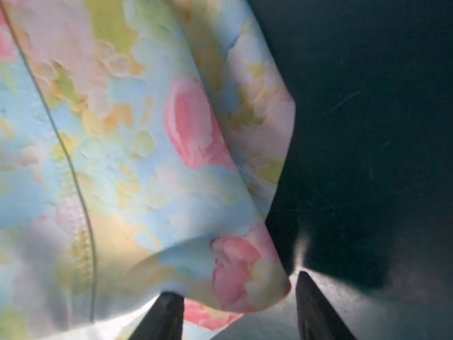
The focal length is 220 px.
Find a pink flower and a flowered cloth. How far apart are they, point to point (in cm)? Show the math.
Pink flower: pixel (192, 128), depth ≈ 8.8 cm
Flowered cloth: pixel (76, 129), depth ≈ 9.3 cm
Difference in the image plane ≈ 4.9 cm
Depth difference = 9.3 − 8.8 = 0.5 cm
Straight-line distance = √(difference in the image plane² + depth difference²) = √(4.9² + 0.5²) = 4.9 cm
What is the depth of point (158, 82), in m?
0.087
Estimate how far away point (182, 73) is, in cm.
8.6
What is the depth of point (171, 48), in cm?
8.5
